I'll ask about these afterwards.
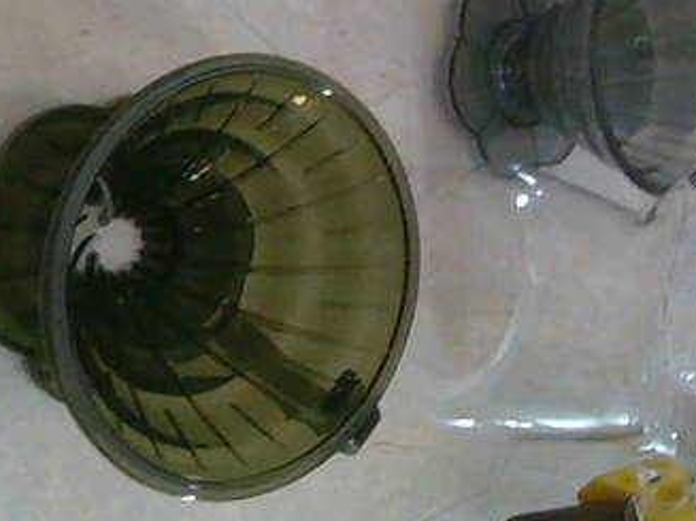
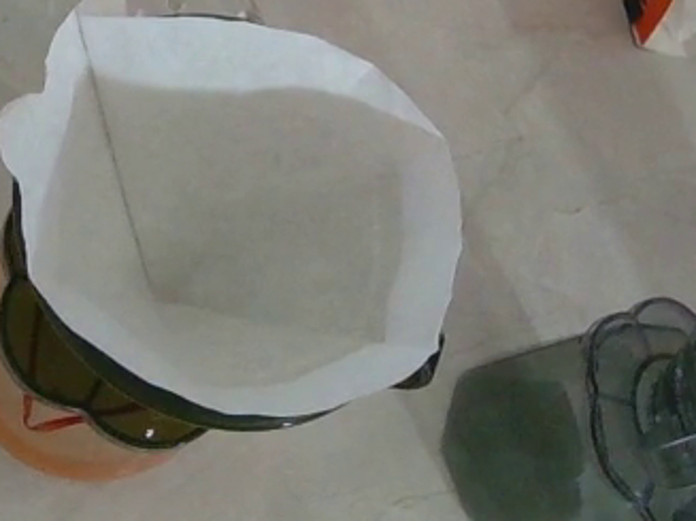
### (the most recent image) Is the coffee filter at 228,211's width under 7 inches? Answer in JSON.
{"value": true}

